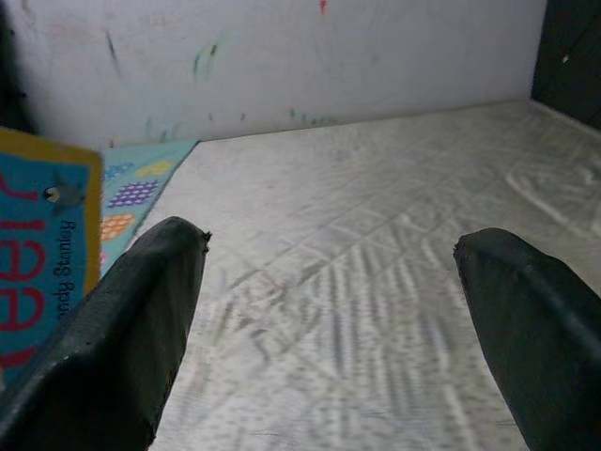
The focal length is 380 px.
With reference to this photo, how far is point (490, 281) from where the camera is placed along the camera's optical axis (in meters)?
0.086

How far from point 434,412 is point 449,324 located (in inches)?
5.70

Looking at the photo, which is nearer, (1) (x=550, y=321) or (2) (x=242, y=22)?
(1) (x=550, y=321)

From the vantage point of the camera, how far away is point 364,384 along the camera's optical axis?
503 mm

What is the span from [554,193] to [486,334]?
0.890 m

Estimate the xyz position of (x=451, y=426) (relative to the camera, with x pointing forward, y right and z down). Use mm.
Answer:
(444, 174, 236)

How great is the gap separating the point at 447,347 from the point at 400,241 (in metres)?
0.254

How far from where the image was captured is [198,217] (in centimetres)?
94.0

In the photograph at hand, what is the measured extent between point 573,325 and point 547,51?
56.08 inches

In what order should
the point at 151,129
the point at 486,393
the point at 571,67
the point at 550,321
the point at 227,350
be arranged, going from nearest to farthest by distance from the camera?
the point at 550,321
the point at 486,393
the point at 227,350
the point at 571,67
the point at 151,129

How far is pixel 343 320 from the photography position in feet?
1.971

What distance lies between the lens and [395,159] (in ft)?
3.467

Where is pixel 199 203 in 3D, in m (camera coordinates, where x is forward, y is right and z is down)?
(1.001, -0.264, -0.049)

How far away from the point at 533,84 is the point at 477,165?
0.541 metres

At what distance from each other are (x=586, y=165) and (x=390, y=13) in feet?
2.347

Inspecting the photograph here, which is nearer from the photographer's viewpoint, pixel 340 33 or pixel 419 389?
pixel 419 389

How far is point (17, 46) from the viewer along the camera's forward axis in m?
1.263

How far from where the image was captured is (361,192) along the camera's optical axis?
3.059ft

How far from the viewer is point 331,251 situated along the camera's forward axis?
754 mm

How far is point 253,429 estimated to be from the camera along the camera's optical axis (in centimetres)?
47.4

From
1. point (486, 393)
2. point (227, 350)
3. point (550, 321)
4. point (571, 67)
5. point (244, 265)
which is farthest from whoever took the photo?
point (571, 67)

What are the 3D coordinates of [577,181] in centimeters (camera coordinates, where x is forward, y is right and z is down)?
(84.6, 61.1, -8.9)

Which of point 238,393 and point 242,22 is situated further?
point 242,22
